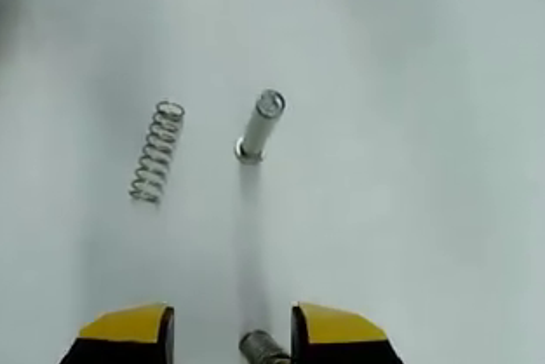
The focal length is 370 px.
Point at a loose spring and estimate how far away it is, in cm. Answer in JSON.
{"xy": [154, 152], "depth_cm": 19.1}
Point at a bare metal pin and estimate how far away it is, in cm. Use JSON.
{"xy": [260, 124], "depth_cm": 15.1}
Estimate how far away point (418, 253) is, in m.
0.183
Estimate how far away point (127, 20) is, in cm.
22.0
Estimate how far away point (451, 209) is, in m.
0.193
